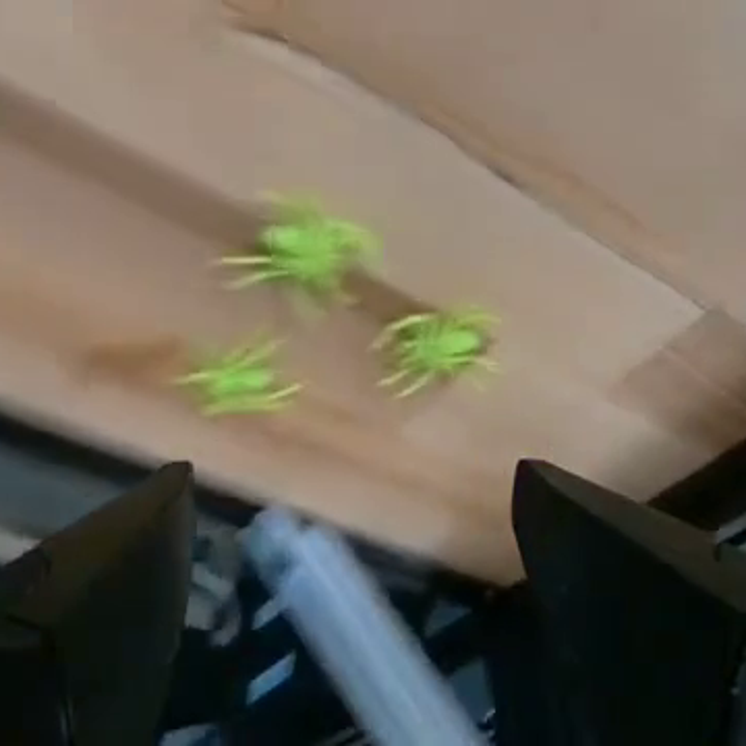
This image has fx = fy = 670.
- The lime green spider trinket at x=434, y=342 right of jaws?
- Yes
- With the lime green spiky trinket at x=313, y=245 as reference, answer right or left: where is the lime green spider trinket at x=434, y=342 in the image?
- Right
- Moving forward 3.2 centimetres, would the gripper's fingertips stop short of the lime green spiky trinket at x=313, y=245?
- Yes
